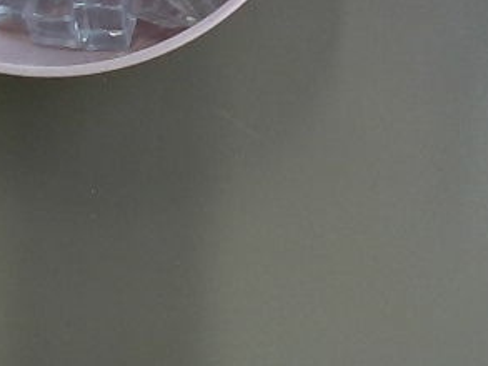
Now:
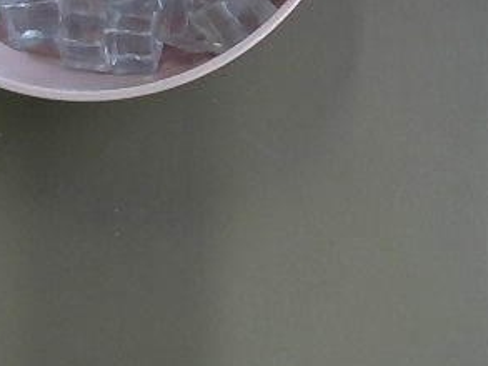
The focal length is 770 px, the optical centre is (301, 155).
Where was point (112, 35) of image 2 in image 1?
[82, 9]
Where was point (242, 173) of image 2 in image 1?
[222, 154]
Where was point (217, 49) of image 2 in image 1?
[190, 23]
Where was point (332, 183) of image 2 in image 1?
[314, 163]
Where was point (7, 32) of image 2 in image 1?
out of view
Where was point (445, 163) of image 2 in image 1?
[431, 142]
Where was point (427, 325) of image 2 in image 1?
[412, 308]
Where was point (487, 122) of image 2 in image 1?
[473, 99]
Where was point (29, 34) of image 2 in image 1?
out of view
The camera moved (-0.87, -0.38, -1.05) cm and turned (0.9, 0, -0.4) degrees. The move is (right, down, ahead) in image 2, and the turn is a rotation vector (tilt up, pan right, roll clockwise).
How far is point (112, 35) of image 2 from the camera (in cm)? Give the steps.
Same point in image 1: (82, 9)
Lens distortion: small
Without the rotation = (82, 9) rotated by (-0.9, 0, 0.4) degrees = (84, 20)
Shift in x = 84 - 112 = -28 px
Pixels from centre = 84 - 301 = -217 px
Depth = (focal length * move right - pixels from centre * move ahead) / shift = (770 * (-0.87) - (-217) * (-1.05)) / (-28) = (-669.9 - 227.85) / (-28) = -897.75 / (-28) = 32.1 cm
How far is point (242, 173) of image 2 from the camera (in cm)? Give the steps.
Same point in image 1: (222, 154)
Lens distortion: small
Without the rotation = (222, 154) rotated by (-0.9, 0, 0.4) degrees = (222, 166)
Shift in x = 222 - 242 = -20 px
Pixels from centre = 222 - 301 = -79 px
Depth = (focal length * move right - pixels from centre * move ahead) / shift = (770 * (-0.87) - (-79) * (-1.05)) / (-20) = (-669.9 - 82.95) / (-20) = -752.85 / (-20) = 37.6 cm
